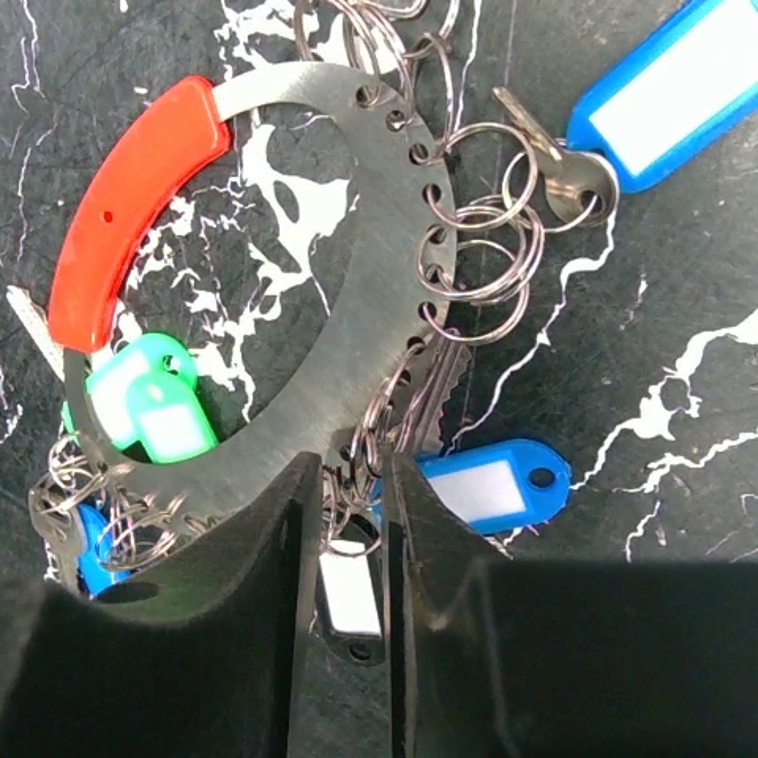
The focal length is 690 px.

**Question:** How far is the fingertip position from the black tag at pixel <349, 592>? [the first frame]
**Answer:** Looks like 5 centimeters.

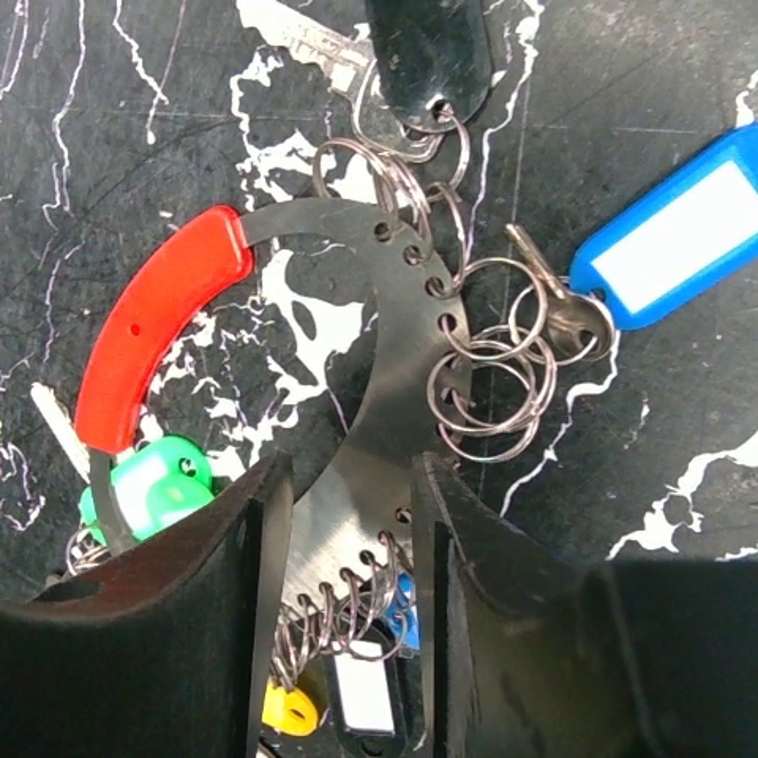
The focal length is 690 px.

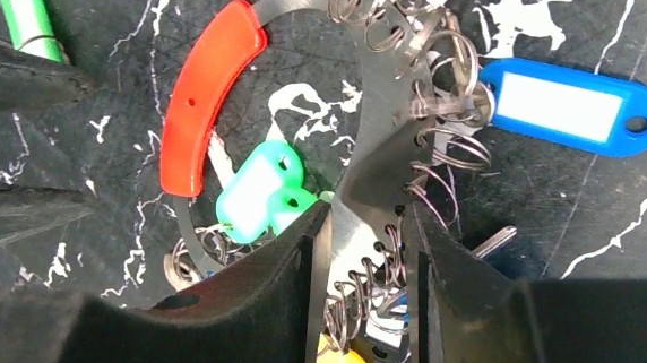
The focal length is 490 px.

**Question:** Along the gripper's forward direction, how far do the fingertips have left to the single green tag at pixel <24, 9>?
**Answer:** Roughly 8 centimeters ahead of the tips.

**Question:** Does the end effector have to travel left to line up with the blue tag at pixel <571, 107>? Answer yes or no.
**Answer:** no

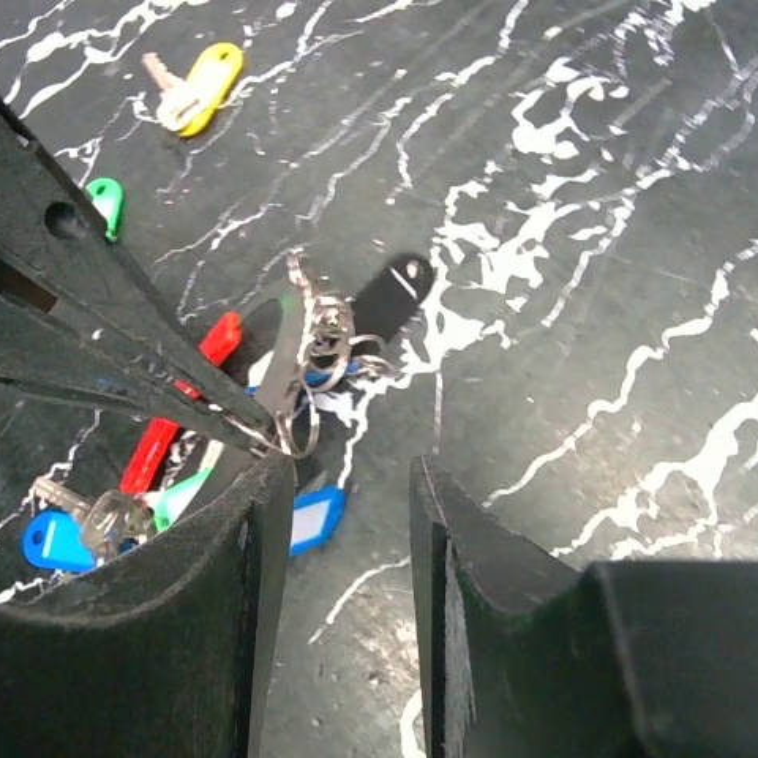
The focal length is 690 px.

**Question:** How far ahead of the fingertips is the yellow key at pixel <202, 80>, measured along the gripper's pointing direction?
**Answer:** 22 centimeters more.

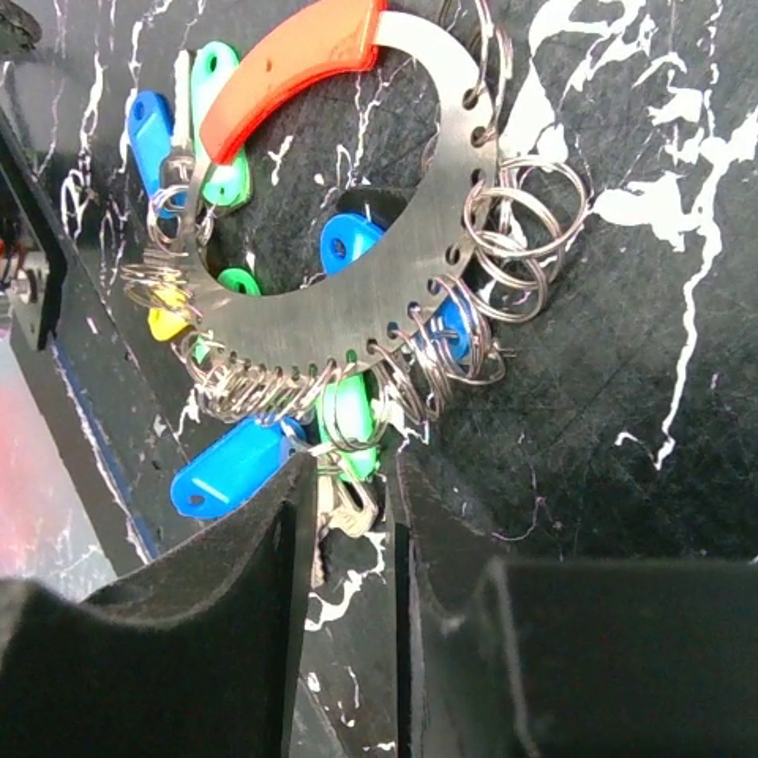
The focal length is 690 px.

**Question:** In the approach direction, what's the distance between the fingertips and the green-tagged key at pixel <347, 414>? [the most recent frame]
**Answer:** Around 3 centimeters forward.

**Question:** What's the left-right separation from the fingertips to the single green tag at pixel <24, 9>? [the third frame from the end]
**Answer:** Around 13 centimeters to the left.

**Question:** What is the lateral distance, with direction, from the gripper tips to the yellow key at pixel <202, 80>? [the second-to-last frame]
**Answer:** Probably 7 centimeters to the left.

